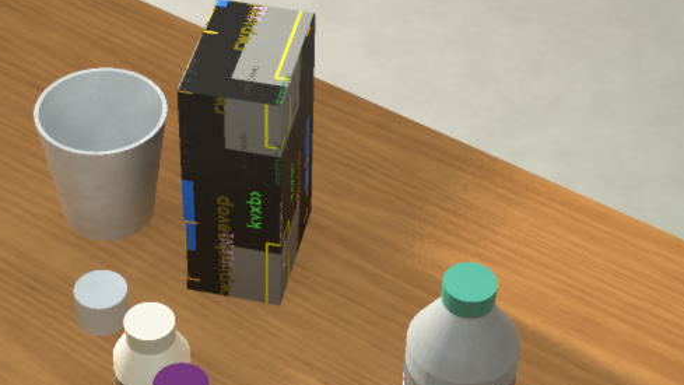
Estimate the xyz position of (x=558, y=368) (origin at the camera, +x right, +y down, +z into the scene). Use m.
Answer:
(0.138, 0.112, 1.096)

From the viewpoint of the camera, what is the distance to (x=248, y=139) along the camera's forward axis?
1.03 metres

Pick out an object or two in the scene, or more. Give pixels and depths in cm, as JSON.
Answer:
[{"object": "cylinder", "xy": [101, 303], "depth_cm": 108.9}, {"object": "cup", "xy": [104, 122], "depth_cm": 118.1}, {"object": "box", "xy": [246, 149], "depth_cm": 103.8}]

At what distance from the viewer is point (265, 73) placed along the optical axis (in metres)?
1.03

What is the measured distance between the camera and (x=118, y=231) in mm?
1162

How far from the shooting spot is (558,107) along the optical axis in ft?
8.65

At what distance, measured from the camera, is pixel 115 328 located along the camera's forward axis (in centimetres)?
110.3

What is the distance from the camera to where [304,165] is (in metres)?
1.13

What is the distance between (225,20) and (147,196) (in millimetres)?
154

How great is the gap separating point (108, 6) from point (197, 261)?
0.33 metres

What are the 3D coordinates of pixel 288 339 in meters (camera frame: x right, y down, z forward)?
(-0.035, 0.095, 1.107)

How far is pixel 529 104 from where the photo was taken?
2.64 meters

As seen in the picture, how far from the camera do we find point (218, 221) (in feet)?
3.56
